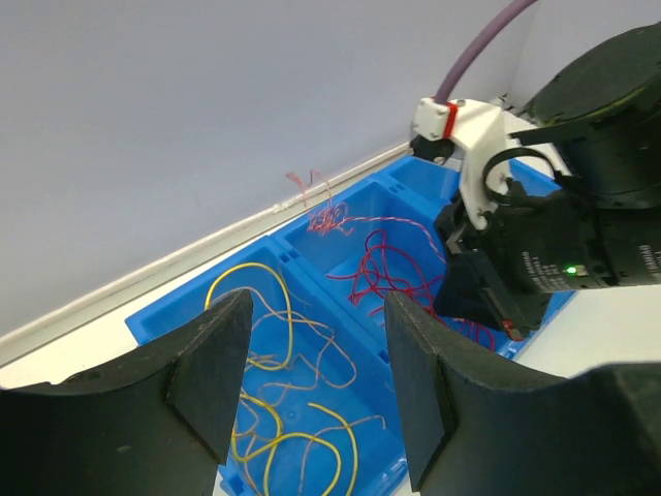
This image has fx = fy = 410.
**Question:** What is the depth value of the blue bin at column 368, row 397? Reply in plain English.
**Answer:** It's 38.5 cm away.

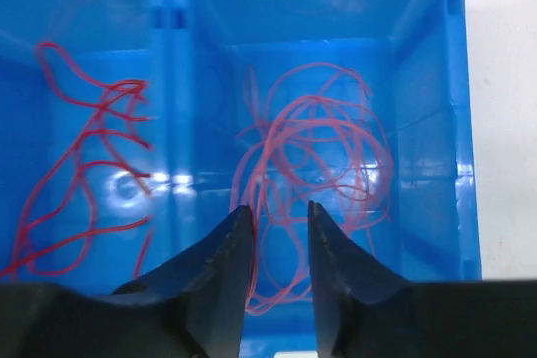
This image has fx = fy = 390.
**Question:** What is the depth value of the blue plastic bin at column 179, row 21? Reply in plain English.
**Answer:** It's 20.2 cm away.

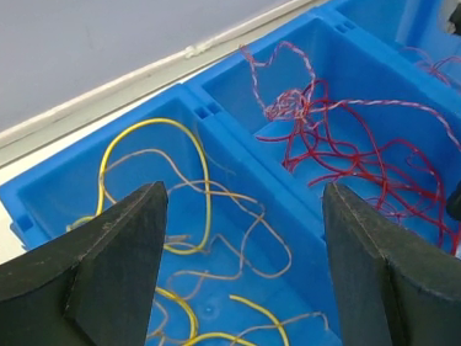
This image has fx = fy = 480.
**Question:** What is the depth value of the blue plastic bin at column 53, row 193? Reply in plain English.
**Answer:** It's 33.4 cm away.

